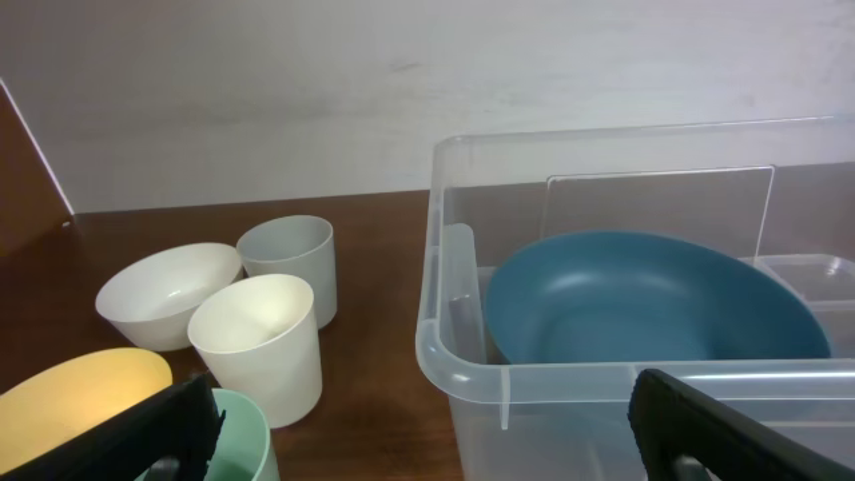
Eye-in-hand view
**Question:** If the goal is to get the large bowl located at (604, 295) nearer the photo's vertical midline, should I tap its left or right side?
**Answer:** right

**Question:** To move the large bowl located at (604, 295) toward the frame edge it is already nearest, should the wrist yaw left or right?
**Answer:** left

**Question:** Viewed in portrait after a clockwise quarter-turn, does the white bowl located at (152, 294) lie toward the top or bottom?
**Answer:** top

